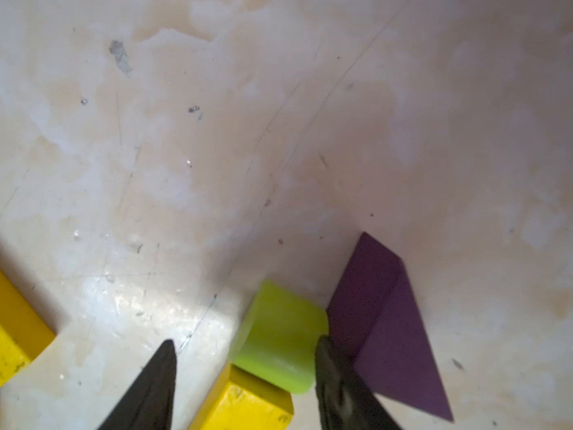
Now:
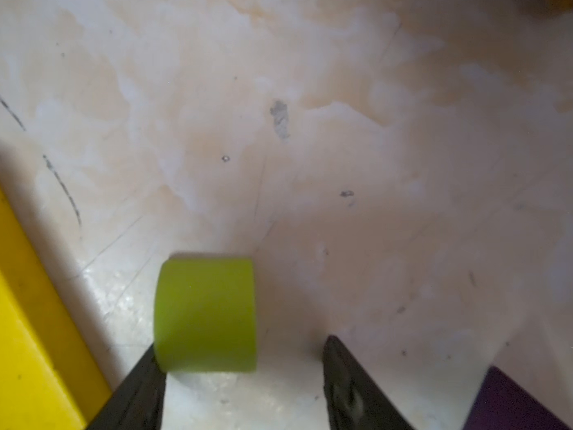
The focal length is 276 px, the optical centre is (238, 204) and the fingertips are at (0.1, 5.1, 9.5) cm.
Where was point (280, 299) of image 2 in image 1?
[161, 215]
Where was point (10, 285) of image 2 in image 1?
out of view
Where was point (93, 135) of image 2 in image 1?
out of view
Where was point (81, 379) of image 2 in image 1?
[10, 312]
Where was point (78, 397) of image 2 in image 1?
[6, 323]
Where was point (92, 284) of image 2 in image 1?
[5, 234]
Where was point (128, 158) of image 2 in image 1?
[6, 120]
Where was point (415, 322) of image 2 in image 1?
[283, 211]
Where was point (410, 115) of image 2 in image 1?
[230, 25]
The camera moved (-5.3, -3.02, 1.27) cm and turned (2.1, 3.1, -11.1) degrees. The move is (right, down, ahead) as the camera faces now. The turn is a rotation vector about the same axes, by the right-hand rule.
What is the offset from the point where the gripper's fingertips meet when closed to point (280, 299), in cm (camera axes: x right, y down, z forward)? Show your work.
In image 1: (161, 215)
Lens distortion: small
Corrected for the turn = (161, 215) rotated by (-2.1, -3.1, 11.1) degrees = (143, 209)
Shift in x = 143 - 280 = -137 px
Pixels from centre = 143 - 238 = -95 px
Depth = (focal length × move right - pixels from centre × move ahead) / shift = (276 × (-5.3) - (-95) × 1.27) / (-137) = (-1462.8 - (-120.65)) / (-137) = -1342.15 / (-137) = 9.8 cm
Right of the camera ≈ 1.5 cm
Down from the camera ≈ 3.1 cm
Offset = (right, down, depth) - fingertips = (1.5, 3.1, 9.8) - (0.1, 5.1, 9.5) = (1.4, -2.0, 0.3) cm
Would the fingertips close on that exact spot? maybe
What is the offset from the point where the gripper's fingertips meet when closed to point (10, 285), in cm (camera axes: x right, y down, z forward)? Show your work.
In image 1: out of view, so can't triangulate
Depth ≈ 8.4 cm
Right of the camera ≈ -6.9 cm
Down from the camera ≈ 2.3 cm
Offset = (right, down, depth) - fingertips = (-6.9, 2.3, 8.4) - (0.1, 5.1, 9.5) = (-7.0, -2.8, -1.1) cm
Would the fingertips close on that exact spot? no
